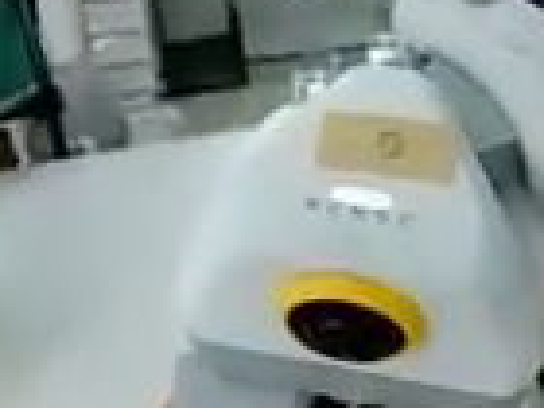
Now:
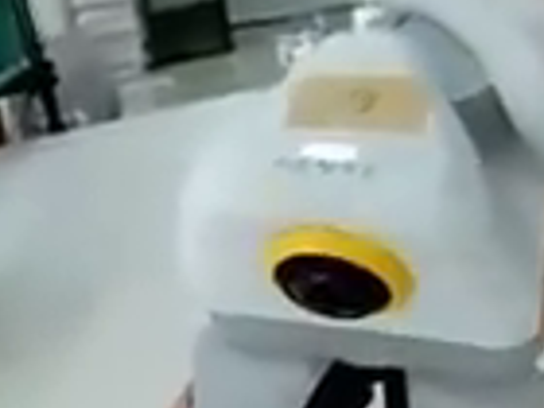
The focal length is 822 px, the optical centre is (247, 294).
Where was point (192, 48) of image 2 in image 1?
[206, 80]
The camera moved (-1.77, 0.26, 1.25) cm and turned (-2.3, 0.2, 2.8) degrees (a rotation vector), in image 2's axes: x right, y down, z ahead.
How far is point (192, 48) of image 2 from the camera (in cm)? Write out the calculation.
Match in image 1: (206, 80)
Lens distortion: too large to triangulate
Depth ≈ 519.5 cm
